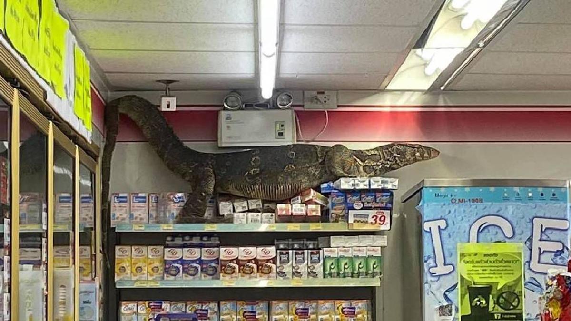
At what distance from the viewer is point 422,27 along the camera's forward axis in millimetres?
4684

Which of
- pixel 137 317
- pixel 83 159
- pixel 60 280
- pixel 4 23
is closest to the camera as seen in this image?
pixel 4 23

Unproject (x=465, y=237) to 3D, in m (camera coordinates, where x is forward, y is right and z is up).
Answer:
(5.55, 1.17, -0.50)

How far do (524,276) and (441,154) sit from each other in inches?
51.7

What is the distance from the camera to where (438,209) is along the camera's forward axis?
559 centimetres

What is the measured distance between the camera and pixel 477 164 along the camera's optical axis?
6.54m

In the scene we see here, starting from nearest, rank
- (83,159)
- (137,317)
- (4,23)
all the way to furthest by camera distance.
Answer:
(4,23), (83,159), (137,317)

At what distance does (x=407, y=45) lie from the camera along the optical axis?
5.08 metres

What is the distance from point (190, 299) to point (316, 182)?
128cm

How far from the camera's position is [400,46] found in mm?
5094

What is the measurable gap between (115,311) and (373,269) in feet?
6.27

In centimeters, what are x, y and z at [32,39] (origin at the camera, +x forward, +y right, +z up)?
(322, -96, 46)

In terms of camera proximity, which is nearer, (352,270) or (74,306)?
(74,306)

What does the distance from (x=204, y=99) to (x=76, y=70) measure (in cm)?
205

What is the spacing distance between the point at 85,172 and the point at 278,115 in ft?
5.68

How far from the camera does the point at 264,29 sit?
4.14 metres

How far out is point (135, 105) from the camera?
20.6 feet

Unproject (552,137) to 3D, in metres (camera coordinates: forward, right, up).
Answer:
(6.58, 2.06, 0.18)

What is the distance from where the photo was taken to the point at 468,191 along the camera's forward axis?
18.4ft

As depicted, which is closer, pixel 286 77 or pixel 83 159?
pixel 83 159

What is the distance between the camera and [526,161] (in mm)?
6555

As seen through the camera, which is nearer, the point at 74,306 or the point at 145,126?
the point at 74,306

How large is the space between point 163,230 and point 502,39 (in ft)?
8.49
